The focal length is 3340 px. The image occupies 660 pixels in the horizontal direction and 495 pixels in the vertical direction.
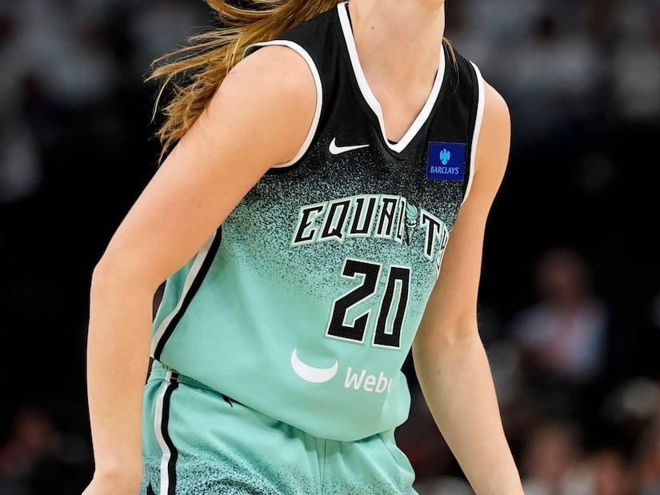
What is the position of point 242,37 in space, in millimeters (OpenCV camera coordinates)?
(-213, -509, 8085)

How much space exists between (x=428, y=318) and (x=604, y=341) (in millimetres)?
14391

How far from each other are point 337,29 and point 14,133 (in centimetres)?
1780

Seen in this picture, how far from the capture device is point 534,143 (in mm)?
25281

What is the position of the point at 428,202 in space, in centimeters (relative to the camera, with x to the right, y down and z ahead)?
(23, -10, 773)

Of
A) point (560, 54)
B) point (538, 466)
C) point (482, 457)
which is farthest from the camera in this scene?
point (560, 54)

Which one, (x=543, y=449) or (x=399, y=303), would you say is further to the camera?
(x=543, y=449)

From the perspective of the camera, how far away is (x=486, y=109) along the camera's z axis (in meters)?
8.08

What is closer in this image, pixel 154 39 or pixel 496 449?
pixel 496 449

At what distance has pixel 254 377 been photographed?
7.30m

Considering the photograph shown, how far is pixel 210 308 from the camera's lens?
750 cm

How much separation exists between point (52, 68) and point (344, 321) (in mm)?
20553

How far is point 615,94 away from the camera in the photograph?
26.0 metres

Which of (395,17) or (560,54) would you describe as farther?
(560,54)

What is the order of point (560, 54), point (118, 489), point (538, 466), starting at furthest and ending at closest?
point (560, 54)
point (538, 466)
point (118, 489)

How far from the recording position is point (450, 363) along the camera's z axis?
26.9 ft

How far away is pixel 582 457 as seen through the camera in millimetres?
20463

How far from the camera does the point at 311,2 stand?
27.2 feet

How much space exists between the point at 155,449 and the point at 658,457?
37.5ft

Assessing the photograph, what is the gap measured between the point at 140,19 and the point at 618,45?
4.23 meters

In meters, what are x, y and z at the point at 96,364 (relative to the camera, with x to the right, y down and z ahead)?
(-0.48, 0.24, 6.95)

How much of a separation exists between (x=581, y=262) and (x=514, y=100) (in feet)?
10.7

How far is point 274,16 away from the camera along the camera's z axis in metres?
8.29
